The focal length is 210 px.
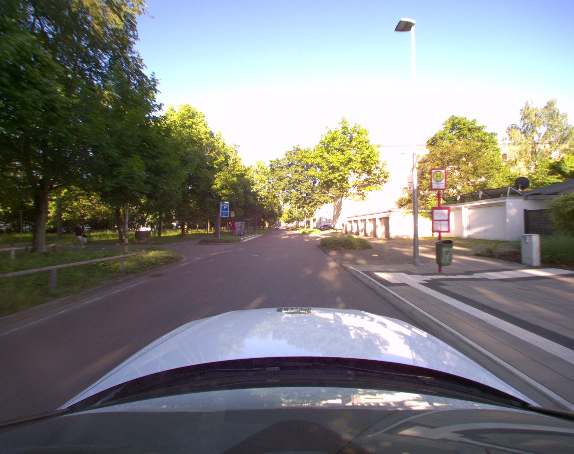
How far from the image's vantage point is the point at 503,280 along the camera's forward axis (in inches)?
217

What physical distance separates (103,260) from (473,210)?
66.8 ft

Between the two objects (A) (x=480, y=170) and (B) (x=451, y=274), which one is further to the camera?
(A) (x=480, y=170)

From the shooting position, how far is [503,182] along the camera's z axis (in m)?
24.0

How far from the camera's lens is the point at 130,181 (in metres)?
7.32

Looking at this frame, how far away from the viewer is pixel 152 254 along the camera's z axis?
8.91m

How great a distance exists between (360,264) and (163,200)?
9.05 metres

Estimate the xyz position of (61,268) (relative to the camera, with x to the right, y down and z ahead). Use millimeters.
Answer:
(-6530, 1203, 6104)

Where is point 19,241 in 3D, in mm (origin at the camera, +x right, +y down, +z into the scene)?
(-30001, 1663, 23730)

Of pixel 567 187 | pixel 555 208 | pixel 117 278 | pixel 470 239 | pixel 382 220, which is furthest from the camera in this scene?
pixel 382 220

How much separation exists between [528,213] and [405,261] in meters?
9.57

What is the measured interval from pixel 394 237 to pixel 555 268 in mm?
12054

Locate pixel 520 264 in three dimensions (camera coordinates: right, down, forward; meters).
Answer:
(7.35, 1.22, 6.89)

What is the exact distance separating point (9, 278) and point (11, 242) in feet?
93.4

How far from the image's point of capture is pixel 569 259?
6.22 metres

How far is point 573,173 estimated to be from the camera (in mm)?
17927

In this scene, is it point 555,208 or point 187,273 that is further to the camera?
point 555,208

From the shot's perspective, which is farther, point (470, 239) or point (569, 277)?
point (470, 239)

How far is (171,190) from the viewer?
30.0 feet

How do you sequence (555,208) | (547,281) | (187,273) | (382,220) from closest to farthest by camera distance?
(547,281)
(187,273)
(555,208)
(382,220)

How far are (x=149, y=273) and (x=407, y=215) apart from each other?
60.3 feet

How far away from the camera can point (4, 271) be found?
5.41m

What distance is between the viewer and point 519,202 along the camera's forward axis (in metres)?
12.2
